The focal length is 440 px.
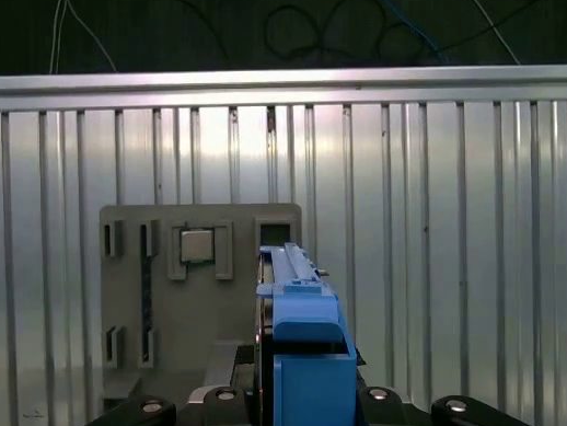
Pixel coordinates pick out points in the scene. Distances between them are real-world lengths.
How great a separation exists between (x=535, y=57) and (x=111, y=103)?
133.7cm

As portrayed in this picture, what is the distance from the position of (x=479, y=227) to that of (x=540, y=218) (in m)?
0.066

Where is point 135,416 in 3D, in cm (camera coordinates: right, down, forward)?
(-3.5, 4.8, 10.3)

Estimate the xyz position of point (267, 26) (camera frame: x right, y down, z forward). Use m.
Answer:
(-0.047, -0.552, 1.267)

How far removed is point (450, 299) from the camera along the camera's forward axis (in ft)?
1.539

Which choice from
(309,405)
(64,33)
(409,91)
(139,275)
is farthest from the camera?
(64,33)

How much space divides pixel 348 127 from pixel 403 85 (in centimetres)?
7.4

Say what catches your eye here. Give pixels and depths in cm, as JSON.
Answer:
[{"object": "fixture plate", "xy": [197, 294], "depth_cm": 44.7}, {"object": "disk", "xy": [301, 331], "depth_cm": 11.6}]

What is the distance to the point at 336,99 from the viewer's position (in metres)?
0.454

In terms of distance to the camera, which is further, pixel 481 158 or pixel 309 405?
pixel 481 158

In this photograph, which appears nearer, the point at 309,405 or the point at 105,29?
the point at 309,405

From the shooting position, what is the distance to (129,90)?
44.8 centimetres

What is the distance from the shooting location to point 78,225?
447 millimetres

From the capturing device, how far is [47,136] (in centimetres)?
44.2

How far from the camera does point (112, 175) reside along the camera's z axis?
17.61 inches

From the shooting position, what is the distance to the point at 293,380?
11.3 cm

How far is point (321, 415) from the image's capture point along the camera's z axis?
113 mm

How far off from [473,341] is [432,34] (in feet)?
3.582
